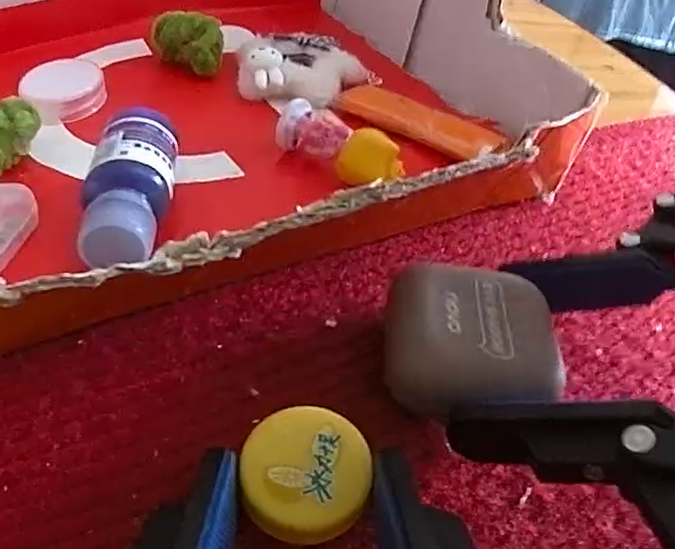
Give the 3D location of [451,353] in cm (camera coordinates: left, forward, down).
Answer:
(-2.7, 13.0, 1.8)

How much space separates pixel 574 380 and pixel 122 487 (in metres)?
0.136

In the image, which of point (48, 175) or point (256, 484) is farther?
point (48, 175)

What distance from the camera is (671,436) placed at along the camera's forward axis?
95mm

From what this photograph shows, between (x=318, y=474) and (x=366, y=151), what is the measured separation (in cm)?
11.6

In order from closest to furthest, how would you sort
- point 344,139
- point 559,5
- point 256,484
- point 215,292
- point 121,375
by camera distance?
point 256,484 < point 121,375 < point 215,292 < point 344,139 < point 559,5

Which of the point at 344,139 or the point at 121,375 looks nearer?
the point at 121,375

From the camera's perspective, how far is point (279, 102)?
0.242m

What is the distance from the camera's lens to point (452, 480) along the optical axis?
135 mm

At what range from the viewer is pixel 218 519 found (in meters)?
0.089

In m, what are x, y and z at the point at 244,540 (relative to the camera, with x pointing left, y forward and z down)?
(0.021, 0.115, 0.059)

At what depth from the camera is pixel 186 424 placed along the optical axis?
13.2 cm

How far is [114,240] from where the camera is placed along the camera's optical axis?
0.138m

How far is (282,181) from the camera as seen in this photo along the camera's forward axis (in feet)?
0.655

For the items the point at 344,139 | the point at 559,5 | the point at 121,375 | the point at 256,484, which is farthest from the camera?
the point at 559,5

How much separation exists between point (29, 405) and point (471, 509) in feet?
0.380

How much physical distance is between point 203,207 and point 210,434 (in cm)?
8.1

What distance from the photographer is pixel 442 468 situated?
0.451 ft

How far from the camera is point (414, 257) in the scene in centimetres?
19.0

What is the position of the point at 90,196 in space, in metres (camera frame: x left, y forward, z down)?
(0.069, 0.147, -0.023)

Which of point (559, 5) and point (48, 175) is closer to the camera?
point (48, 175)

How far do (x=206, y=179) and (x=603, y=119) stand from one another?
10.49 inches

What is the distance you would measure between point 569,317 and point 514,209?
0.184 feet
